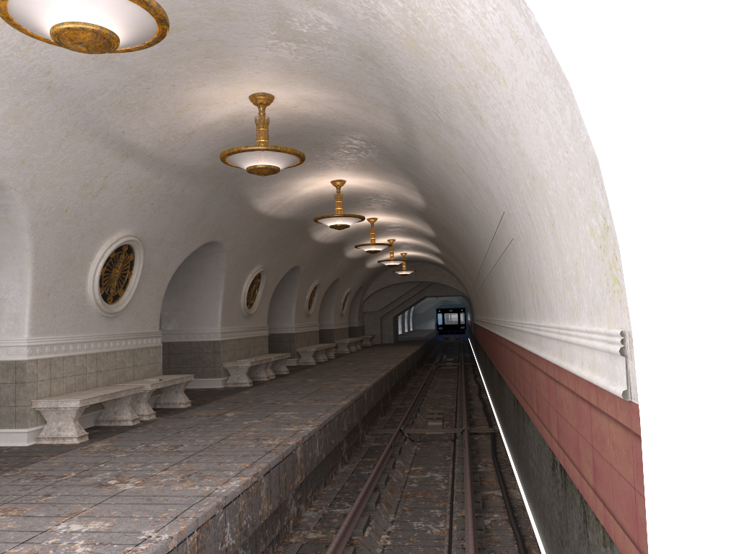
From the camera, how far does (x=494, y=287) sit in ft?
33.3

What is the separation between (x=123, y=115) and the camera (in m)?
7.05

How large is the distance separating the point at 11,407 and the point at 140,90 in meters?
3.91

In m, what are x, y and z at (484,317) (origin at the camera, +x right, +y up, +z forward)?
(2.98, -1.04, 16.59)

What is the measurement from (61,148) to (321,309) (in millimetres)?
18705

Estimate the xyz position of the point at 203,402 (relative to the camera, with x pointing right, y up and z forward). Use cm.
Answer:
(-278, -211, 1074)

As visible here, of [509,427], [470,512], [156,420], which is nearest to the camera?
[470,512]

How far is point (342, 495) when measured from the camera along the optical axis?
8.53 meters

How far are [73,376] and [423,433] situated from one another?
7.49m

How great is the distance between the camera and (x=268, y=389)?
1246 centimetres

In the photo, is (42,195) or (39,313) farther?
(39,313)

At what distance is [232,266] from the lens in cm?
1329

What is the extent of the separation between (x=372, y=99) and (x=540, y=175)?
3739 millimetres

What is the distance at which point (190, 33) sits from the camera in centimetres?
592

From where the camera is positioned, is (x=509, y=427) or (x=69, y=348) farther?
(x=509, y=427)

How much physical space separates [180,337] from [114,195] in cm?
577

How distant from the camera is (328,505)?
8.09m

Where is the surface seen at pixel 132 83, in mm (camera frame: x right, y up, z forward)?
(-2432, 1988, 6564)

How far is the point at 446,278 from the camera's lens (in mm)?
31182

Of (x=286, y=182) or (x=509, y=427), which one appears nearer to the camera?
(x=509, y=427)

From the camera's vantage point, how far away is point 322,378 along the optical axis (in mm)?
14554

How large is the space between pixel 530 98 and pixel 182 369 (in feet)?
38.3

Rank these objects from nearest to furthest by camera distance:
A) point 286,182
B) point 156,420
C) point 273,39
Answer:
point 273,39 → point 156,420 → point 286,182
